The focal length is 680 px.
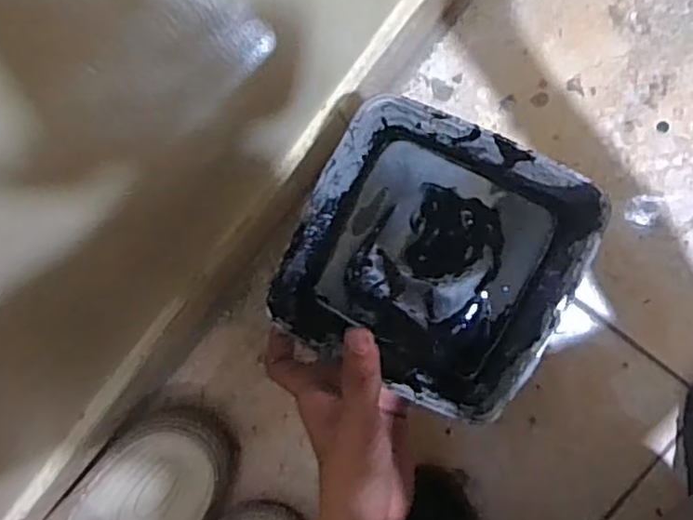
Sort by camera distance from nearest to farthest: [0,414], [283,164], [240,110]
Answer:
[240,110] < [0,414] < [283,164]

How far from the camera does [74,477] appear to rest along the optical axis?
2.006ft

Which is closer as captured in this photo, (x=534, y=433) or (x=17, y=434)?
(x=17, y=434)

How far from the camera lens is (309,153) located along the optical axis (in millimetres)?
493

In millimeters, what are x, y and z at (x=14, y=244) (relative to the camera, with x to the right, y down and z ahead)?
(-107, -5, 218)

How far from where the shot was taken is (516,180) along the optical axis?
0.433 m

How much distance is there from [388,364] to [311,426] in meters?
0.092

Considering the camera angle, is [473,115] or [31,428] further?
[473,115]

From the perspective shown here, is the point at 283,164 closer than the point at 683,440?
Yes

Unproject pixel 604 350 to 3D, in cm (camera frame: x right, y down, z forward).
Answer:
(21.8, 7.6, 57.7)

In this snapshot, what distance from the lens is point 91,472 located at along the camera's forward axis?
0.598 metres

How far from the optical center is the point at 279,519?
61.5 cm

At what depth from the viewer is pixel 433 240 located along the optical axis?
1.542 ft

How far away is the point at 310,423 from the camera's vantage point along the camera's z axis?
430 mm

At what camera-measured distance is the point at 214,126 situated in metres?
0.307

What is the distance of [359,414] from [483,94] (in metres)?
0.311

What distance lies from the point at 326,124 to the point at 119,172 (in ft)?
0.858

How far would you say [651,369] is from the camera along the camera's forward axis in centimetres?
57.6

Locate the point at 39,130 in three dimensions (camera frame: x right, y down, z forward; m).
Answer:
(-0.083, -0.035, 0.184)

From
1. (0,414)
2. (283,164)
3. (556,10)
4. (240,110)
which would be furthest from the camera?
(556,10)

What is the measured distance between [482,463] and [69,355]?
0.351 meters

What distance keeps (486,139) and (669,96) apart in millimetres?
250

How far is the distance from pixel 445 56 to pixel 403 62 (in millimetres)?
36
